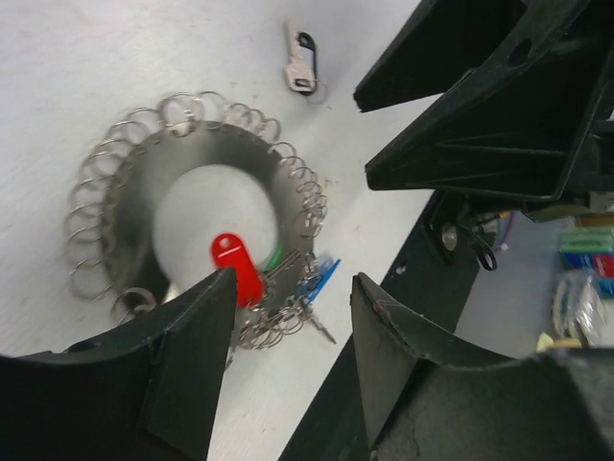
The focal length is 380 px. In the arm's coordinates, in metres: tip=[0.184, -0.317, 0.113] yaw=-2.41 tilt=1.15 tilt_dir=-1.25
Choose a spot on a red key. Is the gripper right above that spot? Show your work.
Red key: pixel (228, 252)
Spot straight below the gripper: (188, 276)
Gap right in the picture ≈ 0.023 m
Gap up in the picture ≈ 0.015 m
Picture right, in the arm's axes = (cos(yaw), sin(yaw)) = (cos(-2.41), sin(-2.41)) = (-0.744, -0.668)
Picture up, in the arm's axes = (-sin(yaw), cos(yaw)) = (0.668, -0.744)
Move = gap right · picture right + gap up · picture up = 0.023 · (-0.744, -0.668) + 0.015 · (0.668, -0.744) = (-0.007, -0.027) m
Target = tip + move = (0.184, -0.317) + (-0.007, -0.027) = (0.177, -0.344) m
Distance to move = √((-0.007)² + (-0.027)²) = 0.028 m
Lined up (within 0.02 m)? 0.028 ≥ 0.02, so no
